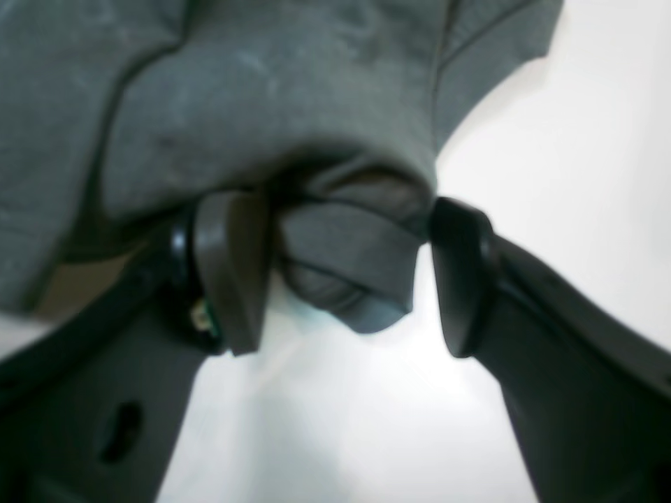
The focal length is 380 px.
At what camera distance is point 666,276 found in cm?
17.2

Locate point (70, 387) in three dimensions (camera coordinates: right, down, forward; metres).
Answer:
(-0.038, 0.020, 0.056)

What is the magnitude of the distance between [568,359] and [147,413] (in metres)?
0.08

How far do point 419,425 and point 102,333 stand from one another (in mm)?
120

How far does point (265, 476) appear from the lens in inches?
5.36

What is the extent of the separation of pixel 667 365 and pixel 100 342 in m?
0.09

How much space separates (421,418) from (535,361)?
0.285ft

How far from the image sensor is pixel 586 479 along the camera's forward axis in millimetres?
60

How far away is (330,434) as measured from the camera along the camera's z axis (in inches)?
5.49

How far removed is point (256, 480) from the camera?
13.5 cm

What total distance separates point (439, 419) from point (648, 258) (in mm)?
121

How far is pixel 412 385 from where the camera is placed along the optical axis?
144mm

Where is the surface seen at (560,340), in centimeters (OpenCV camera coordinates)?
(3.8, 1.5, 6.3)

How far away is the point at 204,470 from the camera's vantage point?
13.2 centimetres

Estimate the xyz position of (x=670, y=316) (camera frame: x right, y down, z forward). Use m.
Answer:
(0.162, 0.032, 0.177)

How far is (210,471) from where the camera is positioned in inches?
5.21

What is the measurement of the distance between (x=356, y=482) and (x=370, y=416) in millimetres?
26

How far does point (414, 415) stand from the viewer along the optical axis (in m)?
0.14
